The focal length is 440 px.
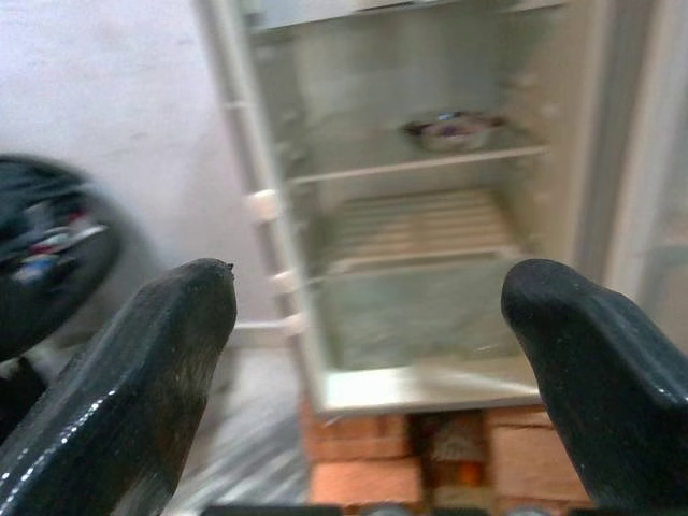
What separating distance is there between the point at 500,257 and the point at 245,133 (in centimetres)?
42.7

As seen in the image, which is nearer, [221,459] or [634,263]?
[634,263]

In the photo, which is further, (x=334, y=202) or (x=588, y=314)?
(x=334, y=202)

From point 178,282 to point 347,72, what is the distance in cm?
80.1

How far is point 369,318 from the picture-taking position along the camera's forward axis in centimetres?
76.4

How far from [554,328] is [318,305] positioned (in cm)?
66.7

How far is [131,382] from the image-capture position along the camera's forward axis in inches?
2.38

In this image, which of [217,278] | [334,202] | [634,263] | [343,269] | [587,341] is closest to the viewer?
[587,341]

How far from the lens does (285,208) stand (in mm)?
600

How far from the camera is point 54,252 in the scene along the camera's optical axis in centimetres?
87.9

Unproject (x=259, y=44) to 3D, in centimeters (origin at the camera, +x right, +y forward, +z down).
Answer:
(-10.8, 54.9, -26.7)

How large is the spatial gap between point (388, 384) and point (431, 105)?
521 millimetres

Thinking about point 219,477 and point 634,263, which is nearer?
point 634,263

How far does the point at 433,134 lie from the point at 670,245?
0.34m

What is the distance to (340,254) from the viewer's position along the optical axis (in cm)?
74.2

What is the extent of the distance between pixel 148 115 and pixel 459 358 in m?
0.81

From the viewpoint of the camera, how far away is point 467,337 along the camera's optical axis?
783mm

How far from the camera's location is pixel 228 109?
49.0cm

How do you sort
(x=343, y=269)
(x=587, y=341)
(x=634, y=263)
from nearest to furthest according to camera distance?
(x=587, y=341) → (x=634, y=263) → (x=343, y=269)

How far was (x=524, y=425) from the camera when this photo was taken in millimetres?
727

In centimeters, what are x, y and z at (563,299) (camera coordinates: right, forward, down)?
(4.0, 8.1, 0.8)

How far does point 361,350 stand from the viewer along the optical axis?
0.80 m

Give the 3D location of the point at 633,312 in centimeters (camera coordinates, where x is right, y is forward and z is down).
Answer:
(4.8, 7.3, 0.9)
